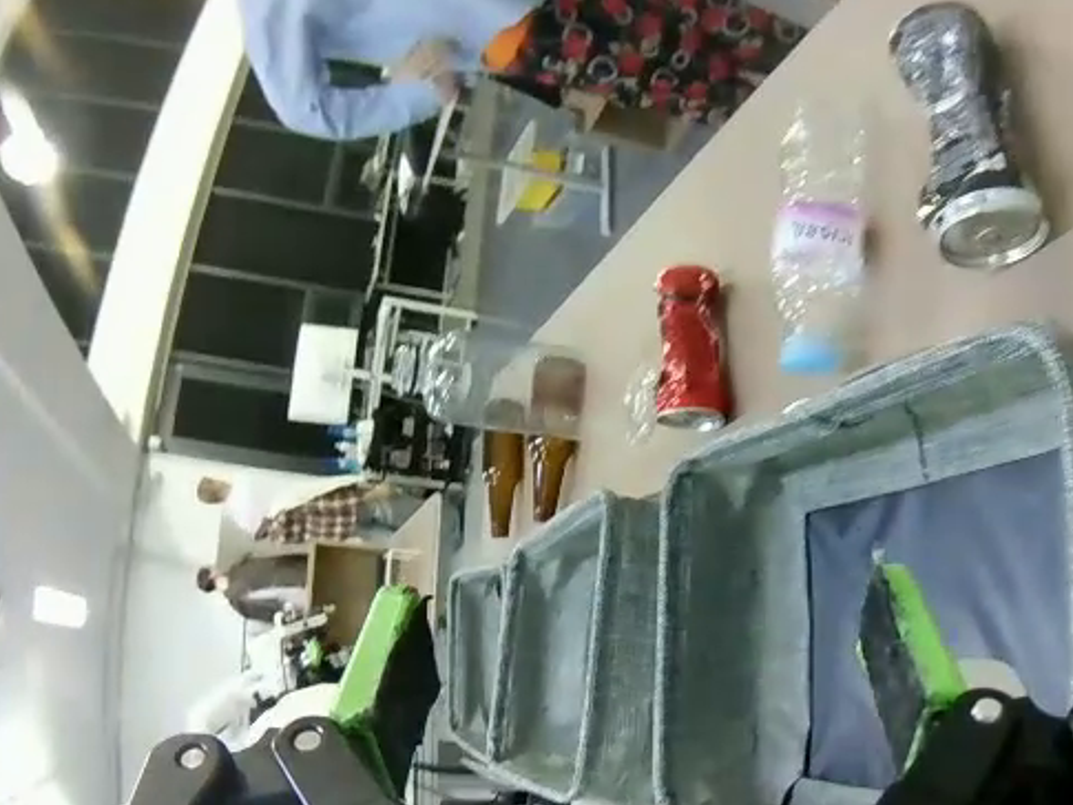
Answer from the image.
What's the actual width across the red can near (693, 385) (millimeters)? 47 mm
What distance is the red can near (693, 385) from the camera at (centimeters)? 57.8 cm
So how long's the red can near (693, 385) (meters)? 0.122 m
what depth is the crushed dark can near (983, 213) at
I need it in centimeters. 31.9 cm
